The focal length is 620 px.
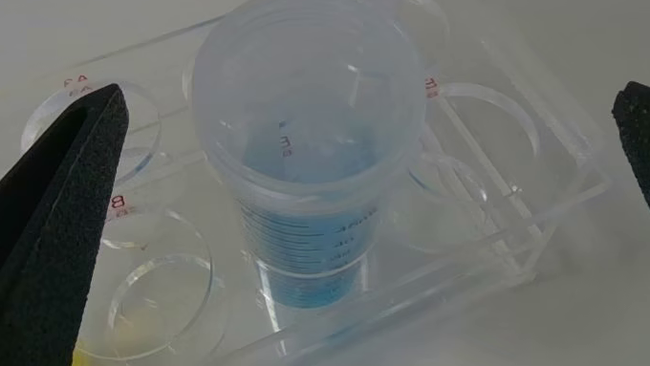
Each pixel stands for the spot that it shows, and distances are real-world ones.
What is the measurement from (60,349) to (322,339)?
0.351 ft

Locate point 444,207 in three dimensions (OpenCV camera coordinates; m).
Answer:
(0.040, 0.008, 0.208)

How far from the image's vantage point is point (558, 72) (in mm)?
238

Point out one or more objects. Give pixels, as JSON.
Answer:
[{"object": "clear rack", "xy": [542, 165]}]

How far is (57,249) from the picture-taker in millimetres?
87

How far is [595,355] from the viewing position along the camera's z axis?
186 mm

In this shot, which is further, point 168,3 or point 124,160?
point 168,3

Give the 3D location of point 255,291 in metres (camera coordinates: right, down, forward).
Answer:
(-0.021, 0.033, 0.196)

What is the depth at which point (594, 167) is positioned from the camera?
21.6cm

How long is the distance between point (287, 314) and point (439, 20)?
137 millimetres

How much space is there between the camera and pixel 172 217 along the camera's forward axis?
0.688 feet

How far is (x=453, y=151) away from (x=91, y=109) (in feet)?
0.47

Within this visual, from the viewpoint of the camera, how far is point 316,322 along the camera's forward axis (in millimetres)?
187

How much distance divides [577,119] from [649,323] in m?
0.07

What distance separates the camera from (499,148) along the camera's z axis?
220 millimetres

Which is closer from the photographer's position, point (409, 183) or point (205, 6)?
point (409, 183)

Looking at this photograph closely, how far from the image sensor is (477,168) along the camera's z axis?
0.709ft

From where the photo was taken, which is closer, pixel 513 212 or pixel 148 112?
pixel 513 212
